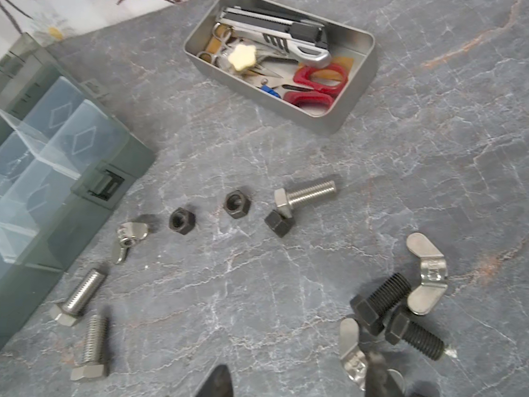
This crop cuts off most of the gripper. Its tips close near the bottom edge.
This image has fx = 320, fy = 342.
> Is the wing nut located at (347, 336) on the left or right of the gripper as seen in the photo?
right
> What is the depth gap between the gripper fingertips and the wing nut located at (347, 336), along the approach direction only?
approx. 3.8 inches
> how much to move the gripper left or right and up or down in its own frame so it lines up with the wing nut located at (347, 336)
1.5 inches right / 3.6 inches down
